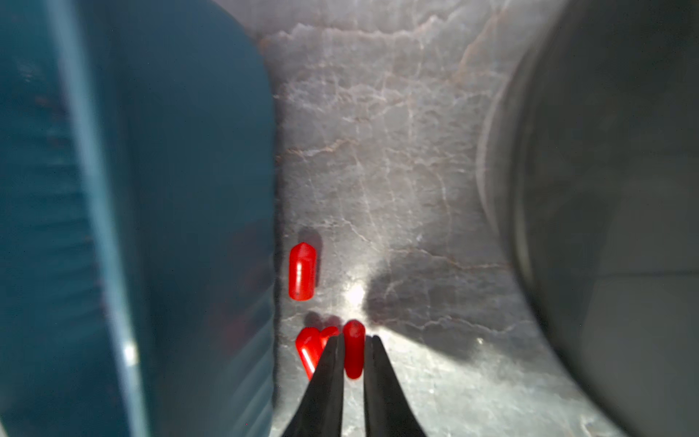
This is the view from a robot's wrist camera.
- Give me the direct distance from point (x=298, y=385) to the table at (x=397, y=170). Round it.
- 5 in
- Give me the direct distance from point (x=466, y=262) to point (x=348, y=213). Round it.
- 2 in
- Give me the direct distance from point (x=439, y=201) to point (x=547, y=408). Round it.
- 3 in
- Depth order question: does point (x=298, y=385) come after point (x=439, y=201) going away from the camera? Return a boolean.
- true
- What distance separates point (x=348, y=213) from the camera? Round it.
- 4 in
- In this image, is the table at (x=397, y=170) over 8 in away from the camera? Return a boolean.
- false
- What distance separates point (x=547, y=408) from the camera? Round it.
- 3 in
